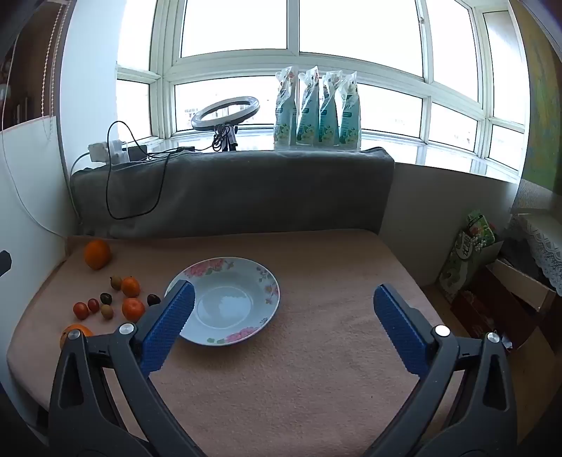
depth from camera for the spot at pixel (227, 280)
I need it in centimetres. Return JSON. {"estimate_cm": 35.4}
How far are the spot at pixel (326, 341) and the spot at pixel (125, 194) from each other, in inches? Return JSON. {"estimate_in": 19.0}
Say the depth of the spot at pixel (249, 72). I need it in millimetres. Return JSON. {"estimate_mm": 925}
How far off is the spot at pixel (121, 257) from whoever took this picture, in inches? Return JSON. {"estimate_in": 15.7}
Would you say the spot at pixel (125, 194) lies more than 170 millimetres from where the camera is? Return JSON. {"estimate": true}
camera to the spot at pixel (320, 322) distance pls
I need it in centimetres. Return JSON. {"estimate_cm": 28.6}
